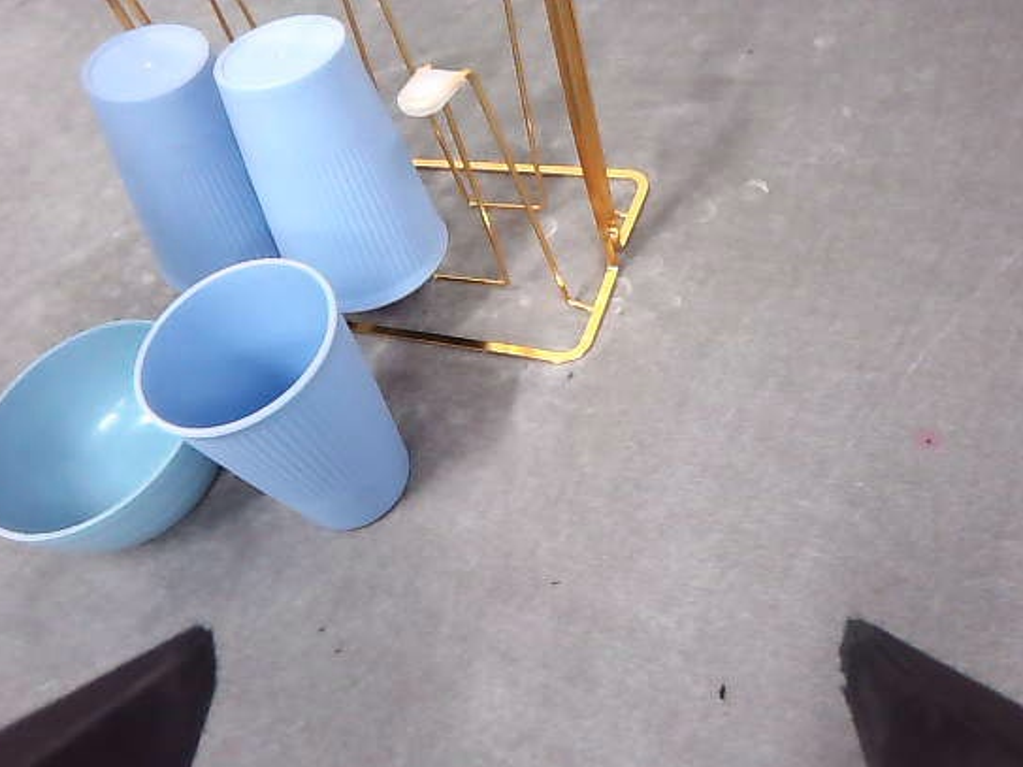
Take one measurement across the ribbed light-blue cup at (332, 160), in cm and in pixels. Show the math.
Physical size ≈ 6.7 cm
Endpoints: (258, 197), (397, 129)
Size in the image = √((397 − 258)² + (197 − 129)²) = 155 px
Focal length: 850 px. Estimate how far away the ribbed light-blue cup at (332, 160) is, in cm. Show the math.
Depth = focal length × physical size ÷ size in the image = 850 × 6.7 ÷ 155 = 36.7 cm
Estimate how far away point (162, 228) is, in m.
0.408
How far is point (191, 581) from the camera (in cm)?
40.0
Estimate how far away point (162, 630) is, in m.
0.390
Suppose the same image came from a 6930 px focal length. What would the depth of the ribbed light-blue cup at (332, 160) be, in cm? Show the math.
Depth = focal length × physical size ÷ size in the image = 6930 × 6.7 ÷ 155 = 299.6 cm
